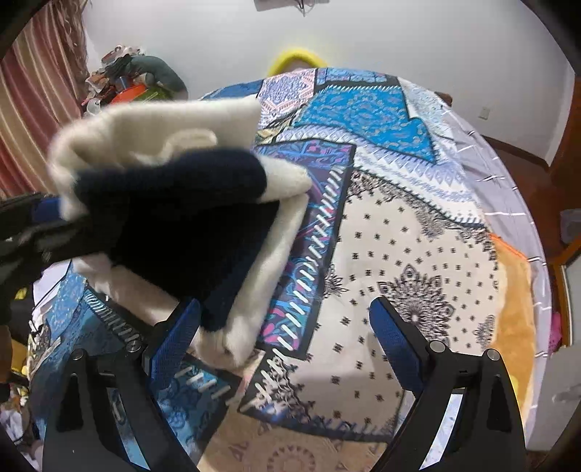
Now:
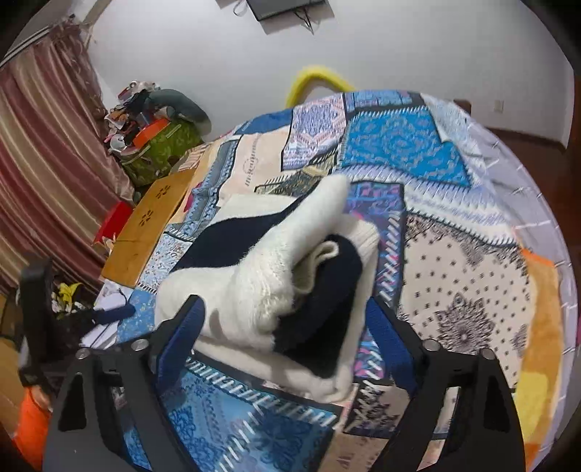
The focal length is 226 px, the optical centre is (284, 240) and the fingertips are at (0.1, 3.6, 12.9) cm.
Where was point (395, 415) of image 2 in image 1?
[309, 401]
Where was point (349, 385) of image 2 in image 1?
[248, 349]
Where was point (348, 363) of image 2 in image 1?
[249, 321]
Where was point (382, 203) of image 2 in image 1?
[328, 159]
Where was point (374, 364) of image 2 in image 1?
[288, 330]
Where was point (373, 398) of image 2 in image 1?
[281, 373]
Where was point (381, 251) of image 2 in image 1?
[315, 201]
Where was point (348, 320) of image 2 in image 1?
[251, 265]
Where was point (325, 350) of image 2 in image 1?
[218, 296]
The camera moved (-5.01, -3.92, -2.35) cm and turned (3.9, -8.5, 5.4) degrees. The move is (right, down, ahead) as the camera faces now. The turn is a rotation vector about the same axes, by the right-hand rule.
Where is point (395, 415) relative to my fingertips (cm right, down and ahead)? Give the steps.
In image 1: (309, 401)
Lens distortion: too large to triangulate
Depth by eye ≈ 12.7 cm
Right of the camera ≈ 9.2 cm
Down from the camera ≈ 14.5 cm
Offset = (right, down, depth) - fingertips = (9.2, 14.5, 12.7) - (0.1, 3.6, 12.9) = (9.1, 10.9, -0.2) cm
Between the fingers? no
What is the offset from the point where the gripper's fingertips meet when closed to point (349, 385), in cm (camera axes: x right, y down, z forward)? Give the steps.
In image 1: (248, 349)
Lens distortion: too large to triangulate
Depth by eye ≈ 15.5 cm
Right of the camera ≈ 5.5 cm
Down from the camera ≈ 12.1 cm
Offset = (right, down, depth) - fingertips = (5.5, 12.1, 15.5) - (0.1, 3.6, 12.9) = (5.4, 8.5, 2.6) cm
Between the fingers? no
